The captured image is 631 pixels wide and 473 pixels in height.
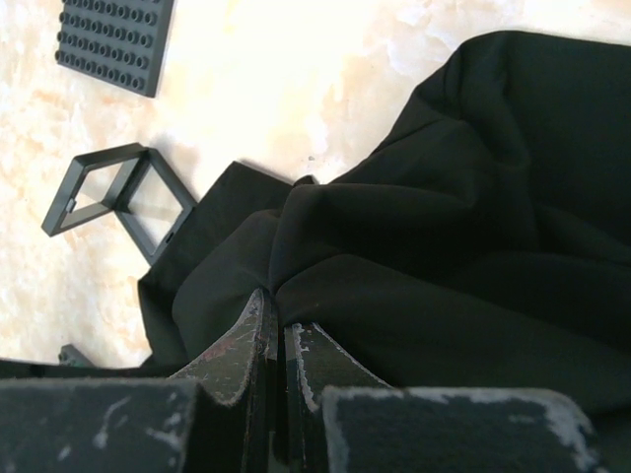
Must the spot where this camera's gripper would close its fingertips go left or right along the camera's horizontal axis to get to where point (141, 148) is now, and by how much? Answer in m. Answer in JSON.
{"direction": "left", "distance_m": 0.124}

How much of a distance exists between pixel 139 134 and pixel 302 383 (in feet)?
1.073

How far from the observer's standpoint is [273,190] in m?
0.280

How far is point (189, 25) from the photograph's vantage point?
30.7cm

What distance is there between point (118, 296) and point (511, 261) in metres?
0.329

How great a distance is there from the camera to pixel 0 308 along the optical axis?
0.499m

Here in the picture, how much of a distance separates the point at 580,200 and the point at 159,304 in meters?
0.285

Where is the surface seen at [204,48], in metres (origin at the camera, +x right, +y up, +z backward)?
(-0.080, 0.135, -0.303)

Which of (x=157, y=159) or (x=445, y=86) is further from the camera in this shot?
(x=157, y=159)

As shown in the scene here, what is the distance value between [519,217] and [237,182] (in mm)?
176

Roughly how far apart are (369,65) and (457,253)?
0.394 feet

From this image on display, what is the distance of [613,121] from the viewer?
7.63 inches

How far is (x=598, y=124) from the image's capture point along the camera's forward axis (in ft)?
0.644

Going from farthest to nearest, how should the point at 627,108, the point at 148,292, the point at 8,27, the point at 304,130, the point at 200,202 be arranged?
the point at 8,27 > the point at 148,292 > the point at 200,202 > the point at 304,130 > the point at 627,108

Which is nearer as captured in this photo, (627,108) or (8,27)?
(627,108)

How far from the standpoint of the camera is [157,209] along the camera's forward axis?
343 mm

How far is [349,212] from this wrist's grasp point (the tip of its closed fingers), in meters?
0.045

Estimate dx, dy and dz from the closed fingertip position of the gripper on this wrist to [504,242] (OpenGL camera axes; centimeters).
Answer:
(10.0, 1.8, -5.6)

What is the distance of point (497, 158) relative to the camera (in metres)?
0.211

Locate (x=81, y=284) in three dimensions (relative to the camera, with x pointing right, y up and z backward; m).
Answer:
(-0.232, -0.047, -0.408)

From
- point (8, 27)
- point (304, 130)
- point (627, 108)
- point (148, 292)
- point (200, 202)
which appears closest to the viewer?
point (627, 108)

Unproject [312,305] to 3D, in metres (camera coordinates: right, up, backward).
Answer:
(-0.001, -0.020, -0.121)

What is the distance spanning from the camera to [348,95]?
9.99 inches

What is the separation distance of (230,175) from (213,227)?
0.131 ft

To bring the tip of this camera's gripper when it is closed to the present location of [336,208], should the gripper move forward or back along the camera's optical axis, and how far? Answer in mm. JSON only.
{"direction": "forward", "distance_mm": 19}

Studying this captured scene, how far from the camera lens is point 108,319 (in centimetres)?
39.1

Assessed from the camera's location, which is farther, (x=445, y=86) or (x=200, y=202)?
(x=200, y=202)
